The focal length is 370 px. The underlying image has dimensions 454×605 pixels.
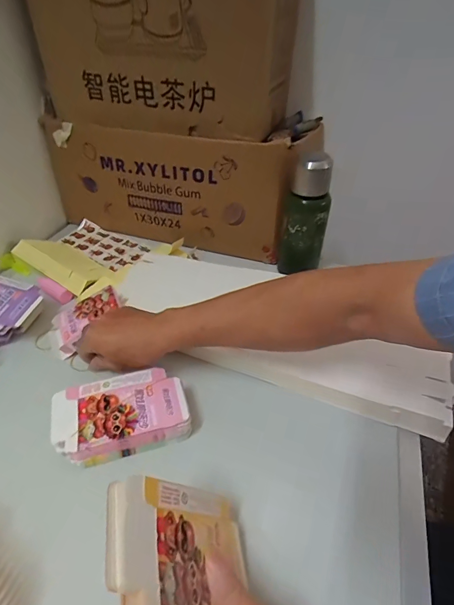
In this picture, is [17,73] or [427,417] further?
[17,73]

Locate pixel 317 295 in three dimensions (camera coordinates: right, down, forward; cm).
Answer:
(8.8, -0.7, 35.8)

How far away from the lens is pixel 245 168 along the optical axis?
0.633 metres

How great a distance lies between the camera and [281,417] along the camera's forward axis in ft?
1.690

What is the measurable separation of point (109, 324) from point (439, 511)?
110.7 centimetres

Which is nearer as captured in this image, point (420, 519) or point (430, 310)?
point (430, 310)

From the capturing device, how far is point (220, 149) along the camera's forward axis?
624mm

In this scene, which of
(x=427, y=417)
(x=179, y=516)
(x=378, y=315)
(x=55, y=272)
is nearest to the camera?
(x=179, y=516)

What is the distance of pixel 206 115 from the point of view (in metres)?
0.618

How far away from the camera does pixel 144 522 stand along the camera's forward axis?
24.5cm

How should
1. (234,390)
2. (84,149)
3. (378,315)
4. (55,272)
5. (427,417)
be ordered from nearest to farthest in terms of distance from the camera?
(378,315)
(427,417)
(234,390)
(55,272)
(84,149)

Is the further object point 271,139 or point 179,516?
point 271,139

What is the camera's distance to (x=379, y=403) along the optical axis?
44.3 cm

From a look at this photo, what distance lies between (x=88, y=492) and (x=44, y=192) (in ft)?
2.174

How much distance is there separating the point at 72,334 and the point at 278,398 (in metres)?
0.306

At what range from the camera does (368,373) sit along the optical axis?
0.473 m

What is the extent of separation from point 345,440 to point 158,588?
1.092ft

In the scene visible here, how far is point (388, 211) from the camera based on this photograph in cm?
58.4

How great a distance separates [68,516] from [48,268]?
0.408 m

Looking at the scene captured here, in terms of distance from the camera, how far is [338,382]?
18.12 inches

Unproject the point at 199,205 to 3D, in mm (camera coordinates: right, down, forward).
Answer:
(-54, -187, 707)

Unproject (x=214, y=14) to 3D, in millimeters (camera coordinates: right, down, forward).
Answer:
(-23, -527, 669)

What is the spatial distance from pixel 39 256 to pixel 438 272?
0.623 m
